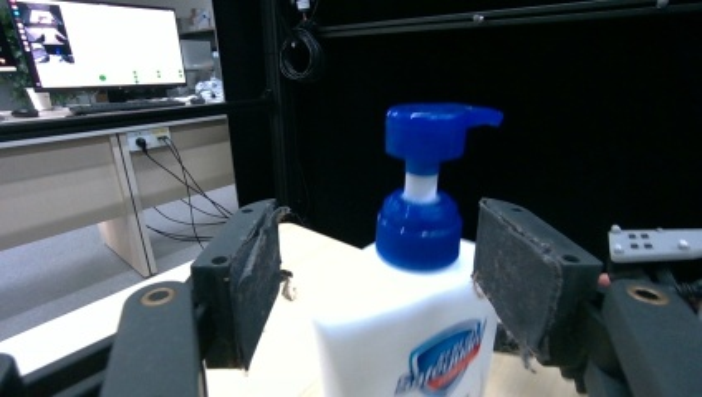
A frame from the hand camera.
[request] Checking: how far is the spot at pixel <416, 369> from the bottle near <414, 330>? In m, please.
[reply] 0.02 metres
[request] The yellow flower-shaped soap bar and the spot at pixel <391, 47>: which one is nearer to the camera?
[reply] I don't see the yellow flower-shaped soap bar anywhere in the frame.
